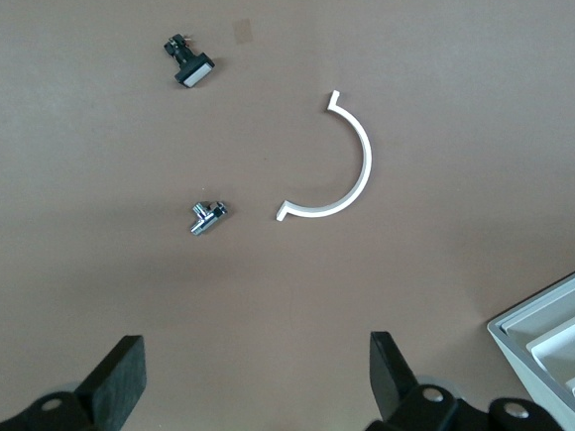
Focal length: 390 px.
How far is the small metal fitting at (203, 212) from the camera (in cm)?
55.5
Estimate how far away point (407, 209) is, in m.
0.558
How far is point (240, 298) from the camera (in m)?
0.591
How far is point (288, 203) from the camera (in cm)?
55.4
